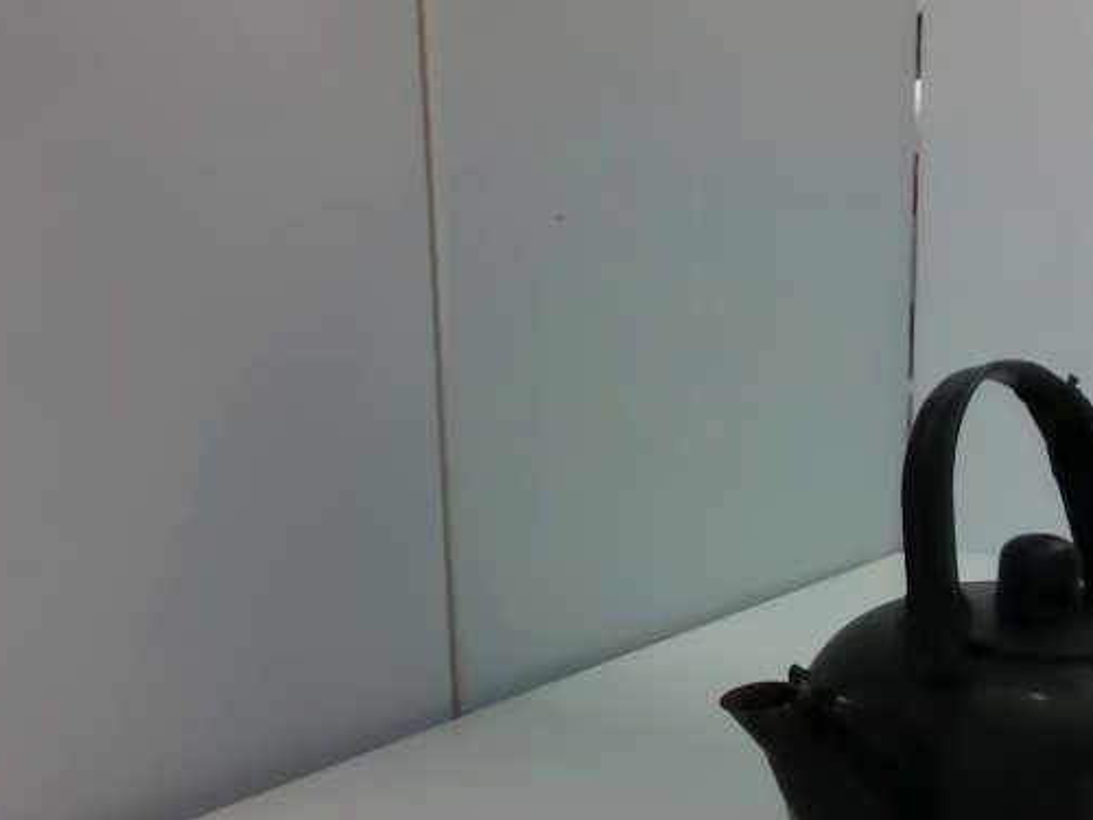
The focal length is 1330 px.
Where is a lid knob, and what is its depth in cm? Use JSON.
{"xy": [1041, 574], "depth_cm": 34.9}
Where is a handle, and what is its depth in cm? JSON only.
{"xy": [1085, 453], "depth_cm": 37.5}
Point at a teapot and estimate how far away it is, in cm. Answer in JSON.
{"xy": [1035, 766], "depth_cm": 31.4}
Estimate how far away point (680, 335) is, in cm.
65.7
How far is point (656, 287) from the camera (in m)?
0.64
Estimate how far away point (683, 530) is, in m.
0.68
